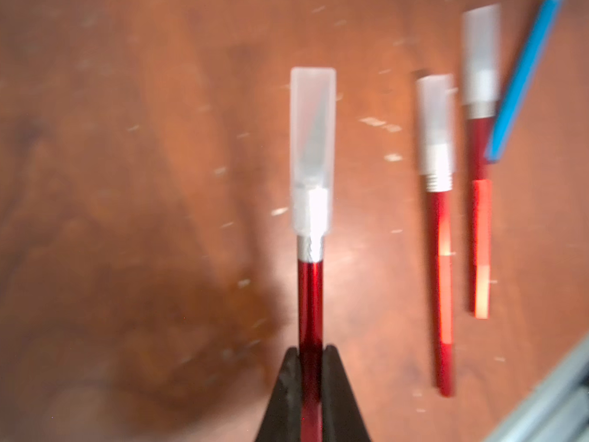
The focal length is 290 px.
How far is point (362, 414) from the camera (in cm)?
13.2
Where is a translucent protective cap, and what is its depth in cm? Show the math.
Position in the image: (437, 92)
Opposite edges: (435, 75), (440, 175)
Size in pixels = √((440 − 435)² + (175 − 75)²) = 100 px
Physical size ≈ 4.6 cm
Distance = focal length × physical size ÷ size in pixels = 290 × 4.6 ÷ 100 = 13.3 cm
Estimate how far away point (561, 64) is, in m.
0.178
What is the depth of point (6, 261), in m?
0.085
